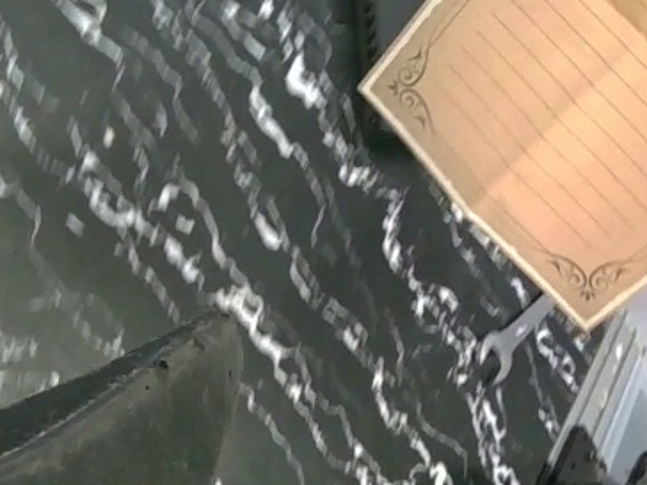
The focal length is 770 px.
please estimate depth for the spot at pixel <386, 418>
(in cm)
58.5 cm.

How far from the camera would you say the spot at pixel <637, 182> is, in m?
0.318 m.

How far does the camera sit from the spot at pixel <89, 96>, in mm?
483 mm.

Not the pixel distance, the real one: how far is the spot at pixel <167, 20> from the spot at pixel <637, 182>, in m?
0.343 m.

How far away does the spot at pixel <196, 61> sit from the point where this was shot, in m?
0.542 m.

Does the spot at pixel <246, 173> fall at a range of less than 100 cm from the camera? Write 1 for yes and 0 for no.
1

